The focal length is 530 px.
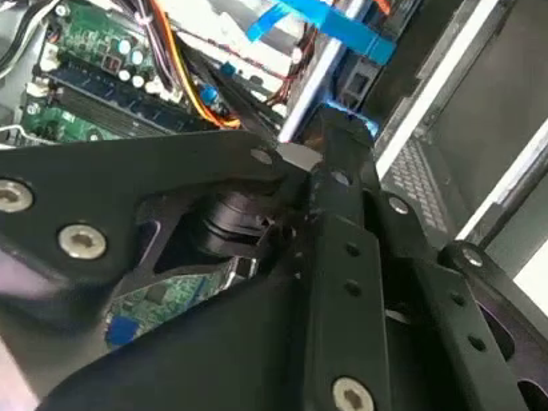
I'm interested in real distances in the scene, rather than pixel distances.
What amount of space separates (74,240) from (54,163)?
0.055 feet

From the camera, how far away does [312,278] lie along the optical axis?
8.3 centimetres

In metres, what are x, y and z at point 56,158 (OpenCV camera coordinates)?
(-0.034, -0.008, 0.085)

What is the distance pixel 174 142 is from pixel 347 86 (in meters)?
0.105

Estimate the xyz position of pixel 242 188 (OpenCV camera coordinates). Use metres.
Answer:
(-0.007, -0.004, 0.112)

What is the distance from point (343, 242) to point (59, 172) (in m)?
0.048

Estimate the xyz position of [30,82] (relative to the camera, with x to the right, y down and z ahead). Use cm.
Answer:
(-15.5, -7.9, 33.8)

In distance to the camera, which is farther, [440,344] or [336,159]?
[336,159]

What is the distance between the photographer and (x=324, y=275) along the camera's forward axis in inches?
3.29

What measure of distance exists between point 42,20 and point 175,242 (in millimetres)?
265

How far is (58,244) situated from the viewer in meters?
0.072

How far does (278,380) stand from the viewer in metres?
0.073

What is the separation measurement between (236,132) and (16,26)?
27.7 cm

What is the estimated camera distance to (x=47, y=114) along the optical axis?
1.131 feet

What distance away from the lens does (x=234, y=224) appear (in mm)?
116

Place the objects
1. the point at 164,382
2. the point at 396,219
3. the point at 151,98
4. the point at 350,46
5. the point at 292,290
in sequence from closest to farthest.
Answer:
1. the point at 164,382
2. the point at 292,290
3. the point at 396,219
4. the point at 350,46
5. the point at 151,98

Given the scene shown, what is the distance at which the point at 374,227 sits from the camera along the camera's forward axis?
0.404 ft

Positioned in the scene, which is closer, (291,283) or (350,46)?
(291,283)

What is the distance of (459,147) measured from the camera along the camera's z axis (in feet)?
0.953

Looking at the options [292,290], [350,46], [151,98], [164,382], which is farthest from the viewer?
[151,98]

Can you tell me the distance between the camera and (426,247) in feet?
0.386

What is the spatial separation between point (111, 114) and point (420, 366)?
0.965 ft
